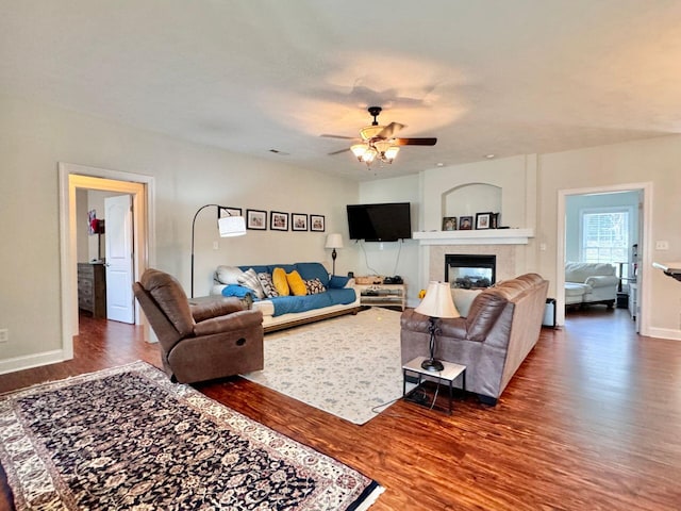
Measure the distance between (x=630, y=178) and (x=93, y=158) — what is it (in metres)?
6.89

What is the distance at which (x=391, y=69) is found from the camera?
2822 millimetres

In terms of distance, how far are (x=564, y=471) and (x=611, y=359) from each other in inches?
99.3

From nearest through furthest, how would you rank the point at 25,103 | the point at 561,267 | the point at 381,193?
the point at 25,103 < the point at 561,267 < the point at 381,193

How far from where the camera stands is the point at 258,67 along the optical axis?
2.79 metres

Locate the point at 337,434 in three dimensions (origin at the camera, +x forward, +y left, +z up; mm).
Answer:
(2275, 17, -1178)

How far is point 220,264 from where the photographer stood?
5238 millimetres

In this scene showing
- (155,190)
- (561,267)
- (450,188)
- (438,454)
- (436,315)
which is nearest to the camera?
(438,454)

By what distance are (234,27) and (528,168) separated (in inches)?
194

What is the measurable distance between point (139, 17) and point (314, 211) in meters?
4.72

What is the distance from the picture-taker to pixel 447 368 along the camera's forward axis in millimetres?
2650

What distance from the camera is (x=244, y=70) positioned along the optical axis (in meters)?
2.84

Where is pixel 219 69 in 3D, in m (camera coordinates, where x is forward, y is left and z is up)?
(2.82, 0.98, 1.51)

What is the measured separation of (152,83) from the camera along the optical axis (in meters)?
3.07

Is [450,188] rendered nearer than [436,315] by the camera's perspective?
No

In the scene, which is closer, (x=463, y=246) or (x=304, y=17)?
(x=304, y=17)

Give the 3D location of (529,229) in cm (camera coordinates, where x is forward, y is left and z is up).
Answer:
(550, -300, 41)

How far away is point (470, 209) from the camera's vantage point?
21.2 ft

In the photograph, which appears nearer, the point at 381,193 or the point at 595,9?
the point at 595,9

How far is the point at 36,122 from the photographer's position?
349cm

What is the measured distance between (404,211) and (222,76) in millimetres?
4701

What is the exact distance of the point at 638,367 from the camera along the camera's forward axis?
3.51m

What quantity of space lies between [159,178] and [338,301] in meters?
3.18
